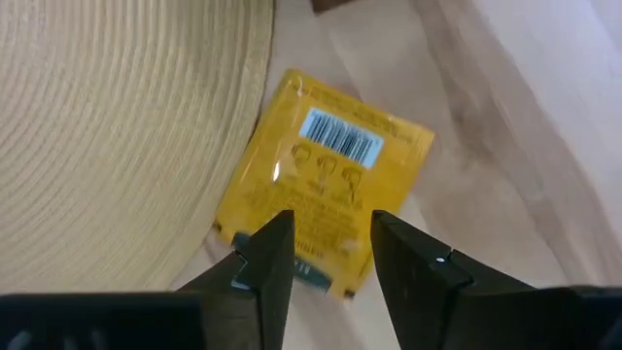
**How far apart are the jaw tips and the yellow square foil tea sachet at (331, 163)?**
2.7 cm

